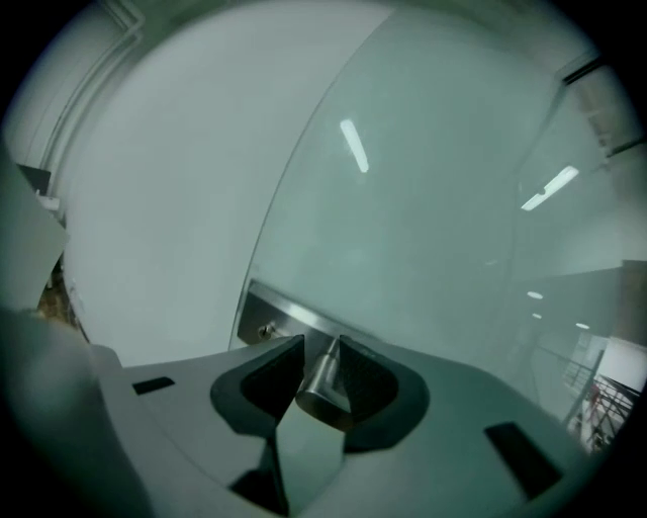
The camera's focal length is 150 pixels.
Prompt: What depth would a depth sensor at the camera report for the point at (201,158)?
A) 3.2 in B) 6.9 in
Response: B

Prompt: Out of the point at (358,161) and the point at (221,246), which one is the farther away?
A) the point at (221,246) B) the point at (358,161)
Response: A

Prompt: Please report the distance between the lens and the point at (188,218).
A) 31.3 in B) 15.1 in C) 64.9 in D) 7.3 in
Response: D

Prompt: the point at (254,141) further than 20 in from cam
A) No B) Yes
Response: A

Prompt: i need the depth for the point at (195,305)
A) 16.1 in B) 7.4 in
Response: B

